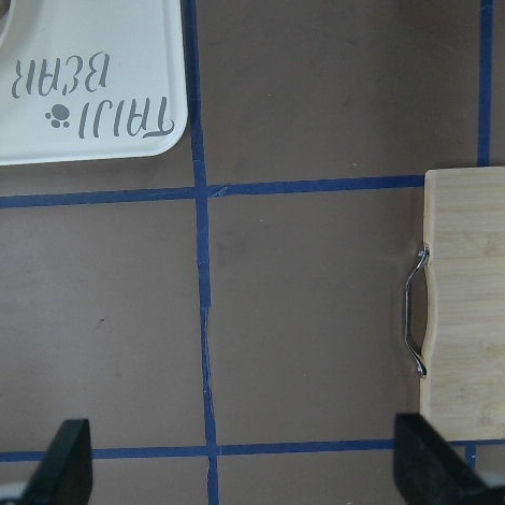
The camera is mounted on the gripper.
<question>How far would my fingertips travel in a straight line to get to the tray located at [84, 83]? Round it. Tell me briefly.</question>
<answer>0.34 m from the fingertips.</answer>
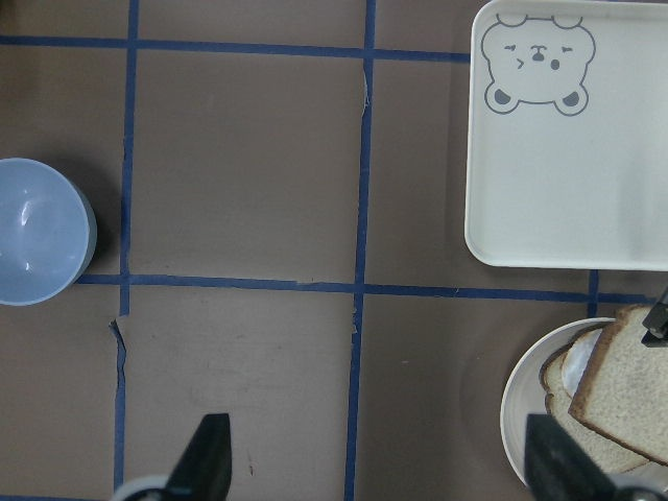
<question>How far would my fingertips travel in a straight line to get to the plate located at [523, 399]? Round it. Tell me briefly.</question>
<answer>0.39 m from the fingertips.</answer>
